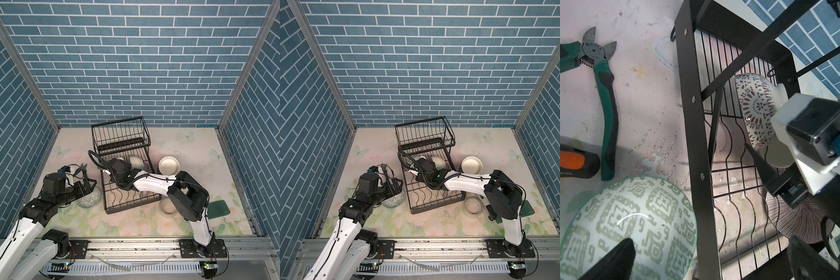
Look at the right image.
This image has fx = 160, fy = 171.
Distance between end-effector fingertips and the brown-striped bowl at [802, 225]?
[A] 286 mm
[B] 164 mm
[A] 286 mm
